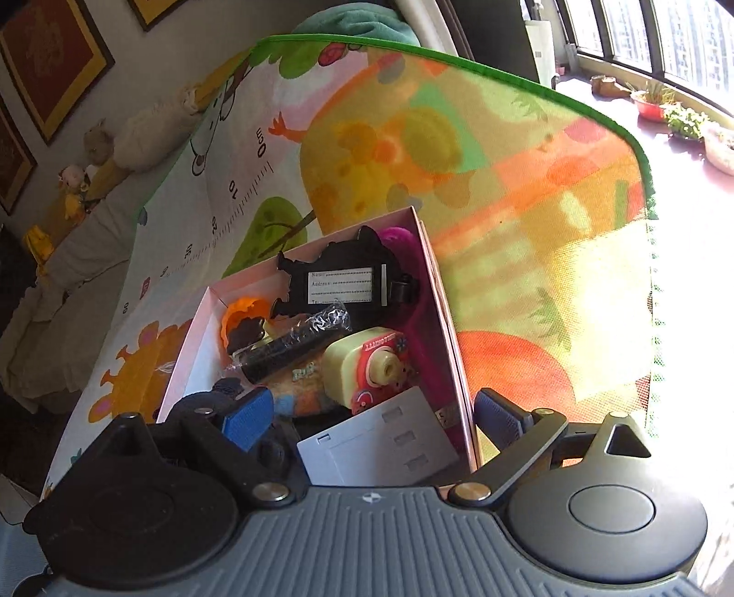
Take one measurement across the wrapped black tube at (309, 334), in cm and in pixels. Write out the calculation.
True span ≈ 7.9 cm
Endpoints: (241, 371), (348, 314)
Span in pixels = √((348 − 241)² + (371 − 314)²) = 121 px
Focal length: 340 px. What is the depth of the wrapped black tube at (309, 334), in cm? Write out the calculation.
Depth = focal length × true span ÷ span in pixels = 340 × 7.9 ÷ 121 = 22.2 cm
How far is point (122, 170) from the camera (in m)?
1.000
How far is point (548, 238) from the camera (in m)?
0.228
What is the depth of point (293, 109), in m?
0.370
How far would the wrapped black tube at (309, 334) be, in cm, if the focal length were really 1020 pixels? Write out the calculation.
Depth = focal length × true span ÷ span in pixels = 1020 × 7.9 ÷ 121 = 66.6 cm
